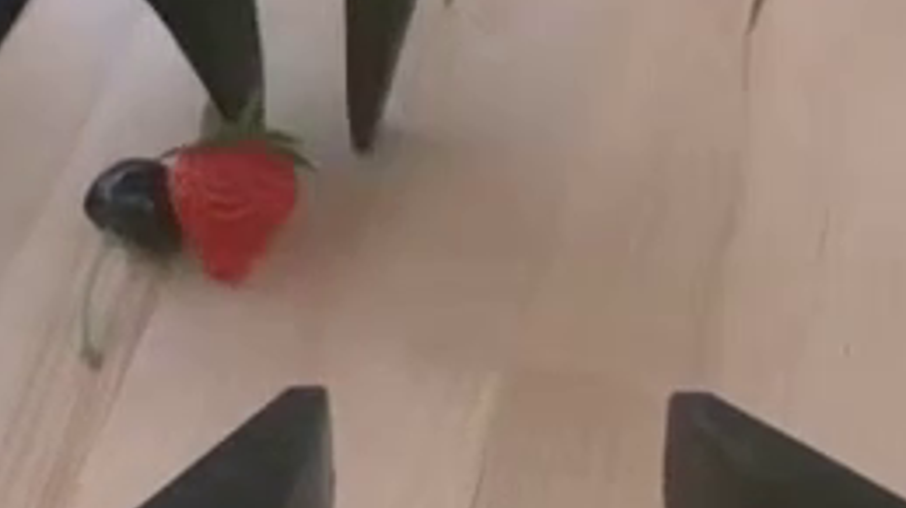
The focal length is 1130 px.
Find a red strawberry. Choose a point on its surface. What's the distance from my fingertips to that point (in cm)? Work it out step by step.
Where the fingertips would meet: at (507, 463), depth ≈ 10.9 cm
Red strawberry: at (232, 173), depth ≈ 28.9 cm
Forward = object depth − fingertip depth = 28.9 − 10.9 = 18.0 cm
Right of the fingertips ≈ -5.3 cm
Down from the fingertips ≈ -4.3 cm
Distance = √(forward² + right² + down²) = √(18.0² + (-5.3)² + (-4.3)²) = 19.3 cm
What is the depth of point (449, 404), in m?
0.267
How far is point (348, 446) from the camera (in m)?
0.266
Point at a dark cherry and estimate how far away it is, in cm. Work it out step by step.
Pixel: (131, 204)
Edge pixels: (119, 162), (138, 247)
Apparent span = √((138 − 119)² + (247 − 162)²) = 87 px
True span ≈ 2.3 cm
Distance = focal length × true span / apparent span = 1130 × 2.3 / 87 = 29.9 cm
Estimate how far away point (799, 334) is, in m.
0.260
